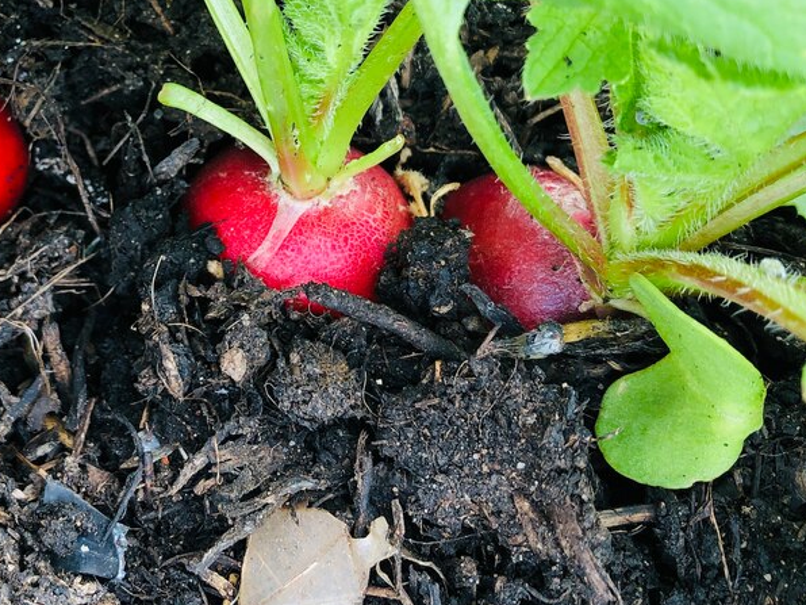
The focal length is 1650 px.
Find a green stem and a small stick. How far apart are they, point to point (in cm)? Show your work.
Green stem: pixel (486, 122), depth ≈ 19.8 cm
Small stick: pixel (382, 320), depth ≈ 22.0 cm
Offset across the image ≈ 2.7 cm
Depth offset = 22.0 − 19.8 = 2.2 cm
Straight-line distance = √(offset across the image² + depth offset²) = √(2.7² + 2.2²) = 3.5 cm
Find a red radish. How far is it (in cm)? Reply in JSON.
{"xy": [298, 223], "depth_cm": 22.7}
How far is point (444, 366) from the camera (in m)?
0.219
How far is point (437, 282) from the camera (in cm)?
22.2
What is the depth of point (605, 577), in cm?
21.0
